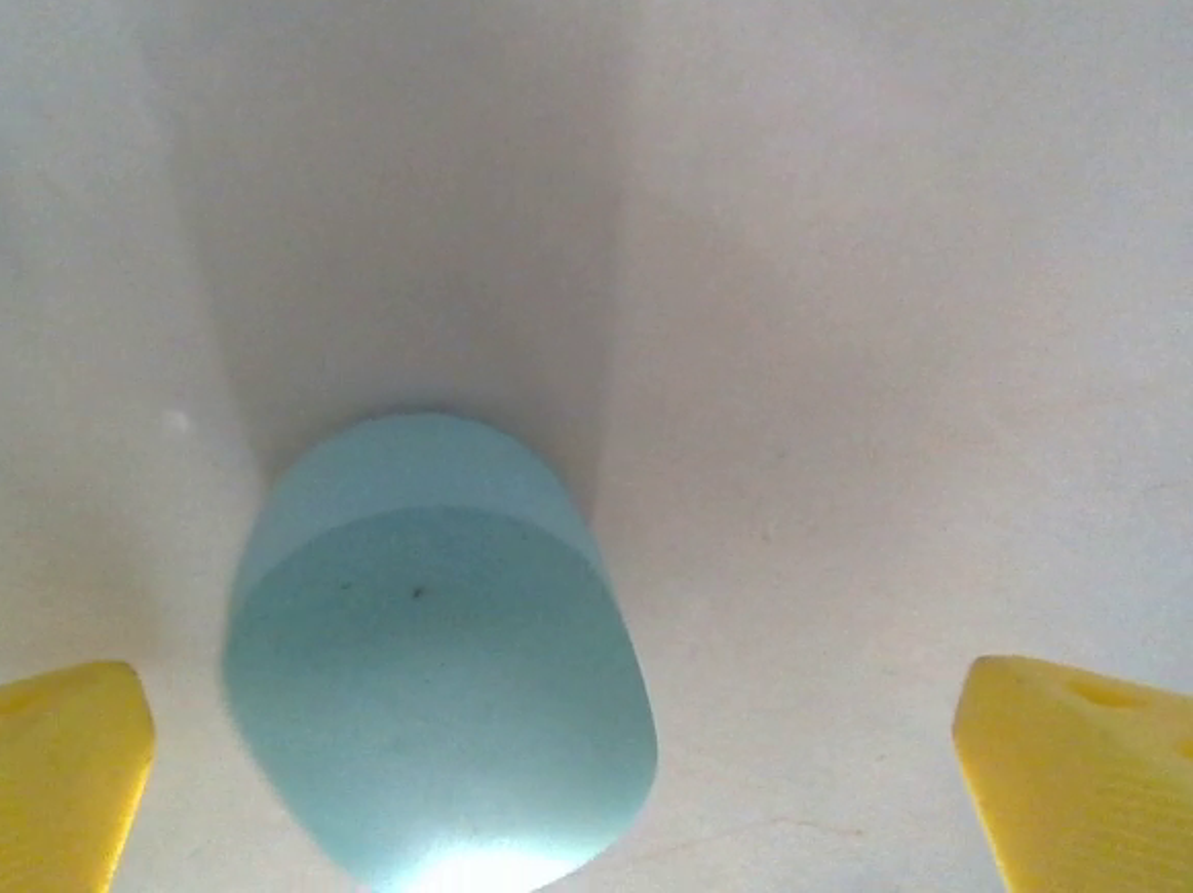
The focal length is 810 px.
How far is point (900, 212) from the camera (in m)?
0.095
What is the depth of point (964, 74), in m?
0.089
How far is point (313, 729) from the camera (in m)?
0.079
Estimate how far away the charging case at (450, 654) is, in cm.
8.0
